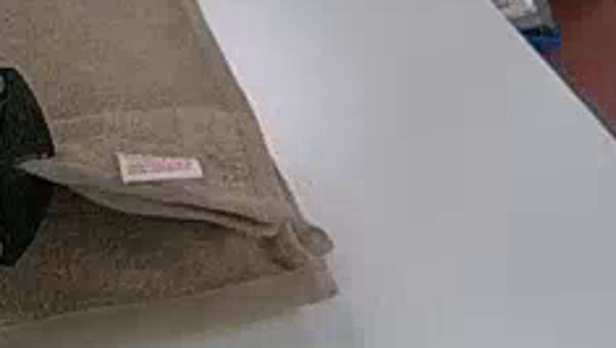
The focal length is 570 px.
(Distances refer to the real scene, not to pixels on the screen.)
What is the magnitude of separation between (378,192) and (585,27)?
2577 mm

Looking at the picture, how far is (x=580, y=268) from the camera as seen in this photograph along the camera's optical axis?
32.6cm

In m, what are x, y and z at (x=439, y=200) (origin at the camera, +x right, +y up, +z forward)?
(0.069, -0.014, 0.316)

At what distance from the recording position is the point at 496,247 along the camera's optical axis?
0.311 meters

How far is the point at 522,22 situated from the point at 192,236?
2.063 meters

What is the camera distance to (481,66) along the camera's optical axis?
1.342 ft

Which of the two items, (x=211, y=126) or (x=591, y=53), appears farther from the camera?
(x=591, y=53)

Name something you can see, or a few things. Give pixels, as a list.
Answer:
- little white tag (161, 168)

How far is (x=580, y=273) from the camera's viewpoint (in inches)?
12.74

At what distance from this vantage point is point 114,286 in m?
0.213

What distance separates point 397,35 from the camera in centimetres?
39.5

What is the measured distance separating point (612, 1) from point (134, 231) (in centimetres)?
307.9

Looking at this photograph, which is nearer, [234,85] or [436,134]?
[234,85]

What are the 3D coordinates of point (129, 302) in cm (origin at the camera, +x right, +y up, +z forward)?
(-6.8, -4.9, 21.2)

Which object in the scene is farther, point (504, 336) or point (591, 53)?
point (591, 53)

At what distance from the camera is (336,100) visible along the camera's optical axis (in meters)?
0.332

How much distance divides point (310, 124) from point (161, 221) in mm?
112

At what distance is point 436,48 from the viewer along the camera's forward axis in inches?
15.84
